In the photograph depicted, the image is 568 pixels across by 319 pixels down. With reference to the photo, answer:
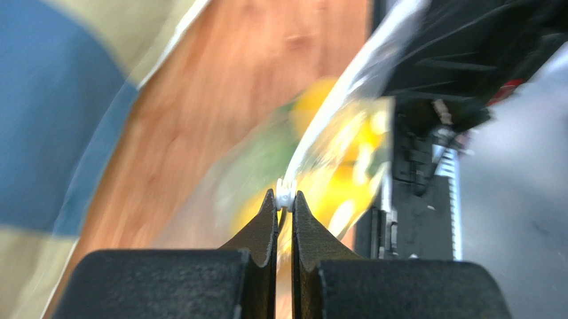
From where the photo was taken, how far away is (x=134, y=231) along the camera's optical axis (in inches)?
12.34

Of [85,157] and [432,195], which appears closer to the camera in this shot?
[85,157]

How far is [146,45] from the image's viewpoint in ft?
0.970

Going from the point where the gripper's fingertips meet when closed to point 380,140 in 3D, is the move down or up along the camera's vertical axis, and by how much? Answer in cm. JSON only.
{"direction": "up", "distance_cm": 3.4}

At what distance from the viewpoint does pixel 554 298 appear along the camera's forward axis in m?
0.435

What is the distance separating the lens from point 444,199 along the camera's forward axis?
0.428 m

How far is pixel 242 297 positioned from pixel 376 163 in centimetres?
18.6

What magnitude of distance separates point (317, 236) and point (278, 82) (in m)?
0.353

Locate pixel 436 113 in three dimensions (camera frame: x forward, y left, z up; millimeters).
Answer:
(384, -199, 65)

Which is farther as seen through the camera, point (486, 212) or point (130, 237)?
point (486, 212)

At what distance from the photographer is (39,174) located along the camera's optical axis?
219 mm

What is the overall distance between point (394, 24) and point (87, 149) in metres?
0.272

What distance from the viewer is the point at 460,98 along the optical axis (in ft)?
0.603

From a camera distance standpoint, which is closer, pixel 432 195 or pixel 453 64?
pixel 453 64

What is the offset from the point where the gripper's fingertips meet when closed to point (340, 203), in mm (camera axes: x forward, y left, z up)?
(43, -36, -8)

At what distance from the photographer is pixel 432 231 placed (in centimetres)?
40.8

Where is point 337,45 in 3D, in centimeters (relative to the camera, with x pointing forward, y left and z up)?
(46.1, -7.9, 18.8)

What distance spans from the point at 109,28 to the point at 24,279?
215 millimetres

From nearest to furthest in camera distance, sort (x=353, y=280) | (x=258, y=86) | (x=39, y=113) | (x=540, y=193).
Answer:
1. (x=353, y=280)
2. (x=39, y=113)
3. (x=258, y=86)
4. (x=540, y=193)

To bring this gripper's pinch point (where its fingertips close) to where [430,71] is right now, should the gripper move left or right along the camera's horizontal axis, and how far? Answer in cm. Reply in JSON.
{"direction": "right", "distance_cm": 8.6}

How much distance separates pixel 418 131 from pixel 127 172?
0.395 m

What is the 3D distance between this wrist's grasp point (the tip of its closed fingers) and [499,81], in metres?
0.146

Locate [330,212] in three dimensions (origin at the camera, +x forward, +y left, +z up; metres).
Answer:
(0.189, -0.028, -0.033)

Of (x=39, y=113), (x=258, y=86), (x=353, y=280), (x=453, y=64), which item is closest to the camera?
(x=353, y=280)

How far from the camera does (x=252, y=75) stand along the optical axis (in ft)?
1.330

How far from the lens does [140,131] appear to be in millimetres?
343

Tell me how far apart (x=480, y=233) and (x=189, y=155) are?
43.6 cm
